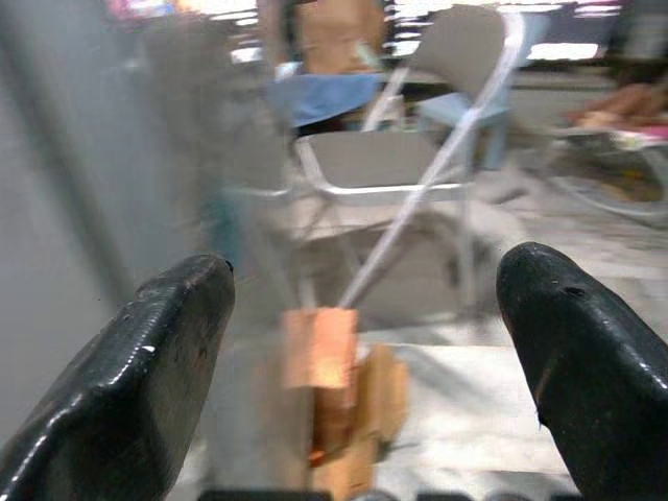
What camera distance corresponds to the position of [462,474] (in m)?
0.804

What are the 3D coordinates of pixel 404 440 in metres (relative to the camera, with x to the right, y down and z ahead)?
(0.130, 0.383, 0.854)

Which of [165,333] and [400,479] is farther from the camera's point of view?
[400,479]

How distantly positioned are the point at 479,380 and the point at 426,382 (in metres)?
0.122

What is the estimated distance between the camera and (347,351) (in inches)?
31.91

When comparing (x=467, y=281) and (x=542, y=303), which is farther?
(x=467, y=281)

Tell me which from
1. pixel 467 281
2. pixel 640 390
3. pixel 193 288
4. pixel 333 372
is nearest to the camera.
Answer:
pixel 640 390

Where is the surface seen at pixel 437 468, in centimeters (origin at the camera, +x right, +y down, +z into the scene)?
(18.8, 41.7, 81.3)

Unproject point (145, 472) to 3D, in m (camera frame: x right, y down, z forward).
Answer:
(-0.029, 0.033, 0.063)

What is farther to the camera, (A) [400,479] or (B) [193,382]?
(A) [400,479]

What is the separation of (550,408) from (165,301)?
2.84 inches

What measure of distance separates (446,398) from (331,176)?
1.776 feet

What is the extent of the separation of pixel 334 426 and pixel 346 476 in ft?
0.290

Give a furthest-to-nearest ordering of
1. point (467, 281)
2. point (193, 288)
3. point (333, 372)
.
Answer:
point (467, 281) → point (333, 372) → point (193, 288)

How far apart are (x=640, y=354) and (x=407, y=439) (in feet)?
2.889

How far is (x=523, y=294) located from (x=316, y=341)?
758 mm

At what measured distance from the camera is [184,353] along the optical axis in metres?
0.071

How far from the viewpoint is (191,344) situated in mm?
74

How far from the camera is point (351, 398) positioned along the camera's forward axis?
0.790 meters

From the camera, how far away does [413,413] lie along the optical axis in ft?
2.941

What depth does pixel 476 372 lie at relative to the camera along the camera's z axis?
38.55 inches

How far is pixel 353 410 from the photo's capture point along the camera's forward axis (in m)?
0.821

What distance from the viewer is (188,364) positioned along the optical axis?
2.87 inches
